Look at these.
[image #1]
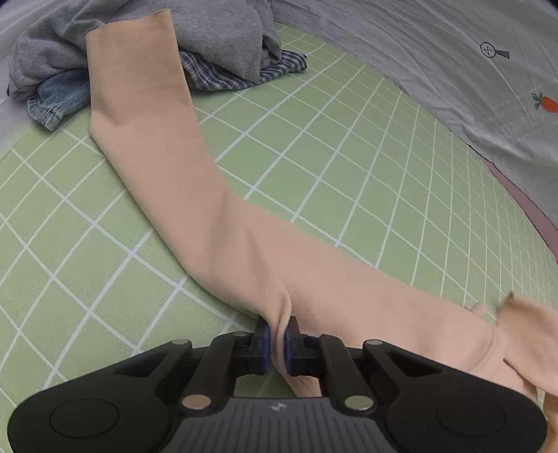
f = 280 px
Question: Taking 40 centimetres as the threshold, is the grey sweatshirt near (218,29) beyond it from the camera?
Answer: No

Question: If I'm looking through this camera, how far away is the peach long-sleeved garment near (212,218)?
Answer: Roughly 17.0 centimetres.

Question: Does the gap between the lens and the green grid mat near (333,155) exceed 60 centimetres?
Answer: No

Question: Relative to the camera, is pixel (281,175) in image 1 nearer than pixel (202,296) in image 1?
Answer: No

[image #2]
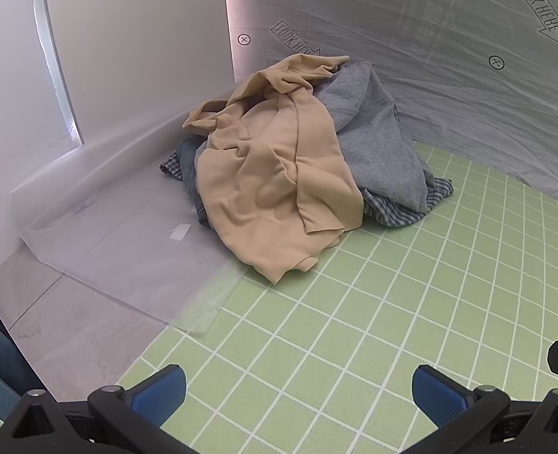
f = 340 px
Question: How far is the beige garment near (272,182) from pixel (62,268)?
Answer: I'd say 30.7 centimetres.

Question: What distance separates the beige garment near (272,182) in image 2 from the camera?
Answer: It's roughly 39.4 centimetres from the lens.

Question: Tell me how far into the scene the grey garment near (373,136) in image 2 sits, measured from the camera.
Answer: It's about 42.8 centimetres away.

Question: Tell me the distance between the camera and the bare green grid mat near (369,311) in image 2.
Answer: Estimated at 32.9 centimetres.

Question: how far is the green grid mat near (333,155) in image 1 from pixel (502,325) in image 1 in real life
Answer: Roughly 26.9 centimetres in a straight line.

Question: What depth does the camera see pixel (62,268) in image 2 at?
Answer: It's roughly 40.7 centimetres from the lens.

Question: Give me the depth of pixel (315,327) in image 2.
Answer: Close to 31.9 centimetres.

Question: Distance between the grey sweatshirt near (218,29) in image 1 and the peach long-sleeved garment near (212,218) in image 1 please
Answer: Best guess: 18.7 centimetres.

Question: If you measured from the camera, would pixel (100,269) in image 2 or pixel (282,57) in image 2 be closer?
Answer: Pixel (100,269) in image 2 is the nearer one.

